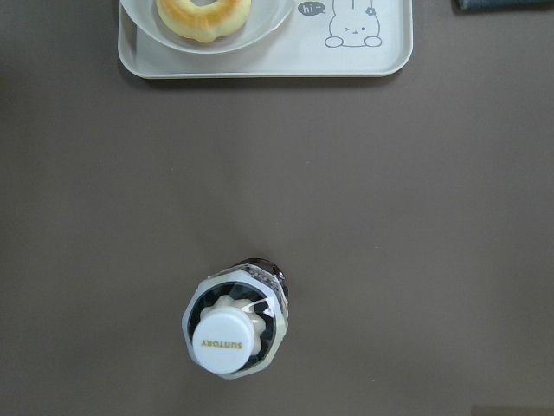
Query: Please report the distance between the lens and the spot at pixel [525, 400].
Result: About 38.5 cm.
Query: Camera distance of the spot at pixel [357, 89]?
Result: About 41.8 cm.
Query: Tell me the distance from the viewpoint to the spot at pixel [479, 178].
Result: About 40.7 cm.
